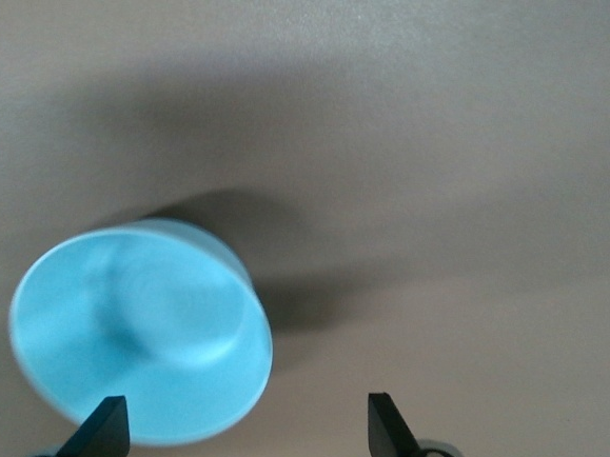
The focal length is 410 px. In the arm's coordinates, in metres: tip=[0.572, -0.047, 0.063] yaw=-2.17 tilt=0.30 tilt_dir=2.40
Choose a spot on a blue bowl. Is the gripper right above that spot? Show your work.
Blue bowl: pixel (141, 337)
Where the gripper would land: (257, 329)
Error right in the picture ≈ -0.070 m
Error up in the picture ≈ -0.020 m
Picture right, in the arm's axes = (cos(yaw), sin(yaw)) = (cos(-2.17), sin(-2.17)) = (-0.564, -0.826)
Picture up, in the arm's axes = (-sin(yaw), cos(yaw)) = (0.826, -0.564)
Move = error right × picture right + error up × picture up = -0.070 × (-0.564, -0.826) + (-0.020) × (0.826, -0.564) = (0.023, 0.069) m
Target = tip + move = (0.572, -0.047) + (0.023, 0.069) = (0.595, 0.022) m
Distance to move = √(0.023² + 0.069²) = 0.073 m
Lined up (within 0.02 m)? 0.073 ≥ 0.02, so no
